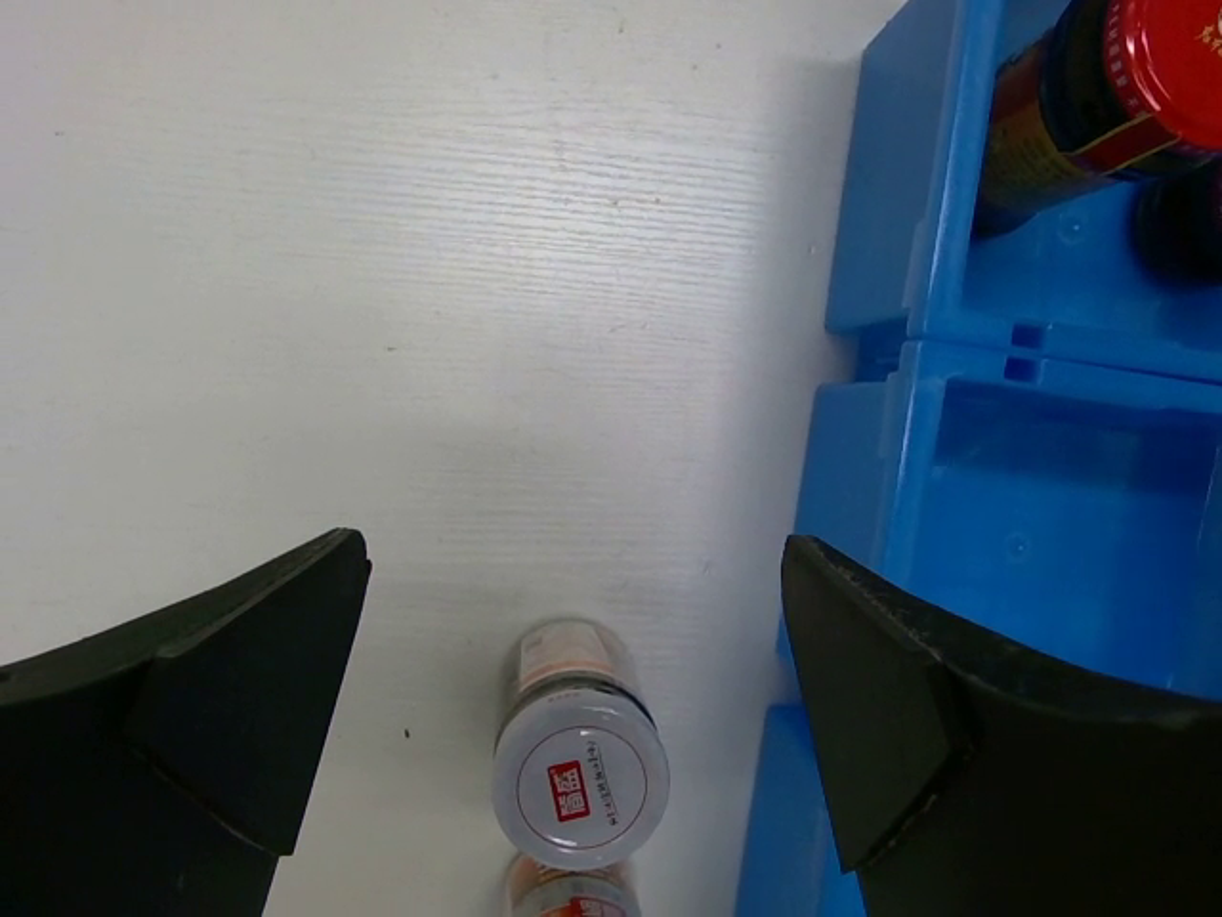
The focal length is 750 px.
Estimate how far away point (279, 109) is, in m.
0.31
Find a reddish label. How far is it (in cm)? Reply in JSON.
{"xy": [566, 778], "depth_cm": 25.1}
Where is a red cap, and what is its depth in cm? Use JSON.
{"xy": [1159, 42], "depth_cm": 19.9}
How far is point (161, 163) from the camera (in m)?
0.31
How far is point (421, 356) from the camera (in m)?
0.33
